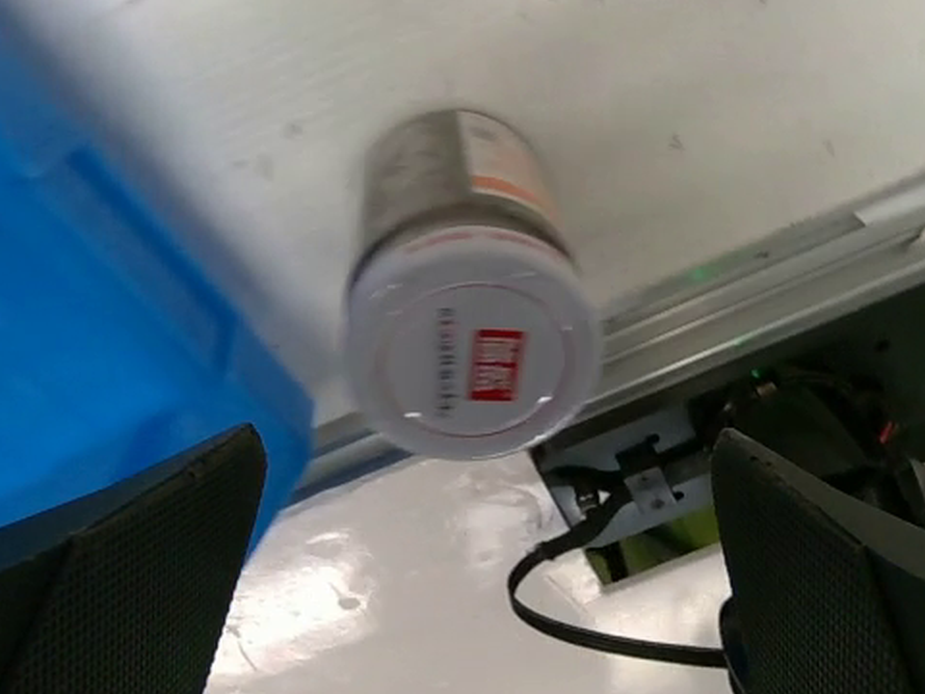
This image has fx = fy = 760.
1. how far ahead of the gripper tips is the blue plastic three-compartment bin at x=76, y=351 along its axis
The forward offset of the blue plastic three-compartment bin at x=76, y=351 from the gripper's fingertips along the gripper's axis is 3.4 in.
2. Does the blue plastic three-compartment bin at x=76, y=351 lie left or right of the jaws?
To bring the tool in line with the blue plastic three-compartment bin at x=76, y=351, nudge it left.
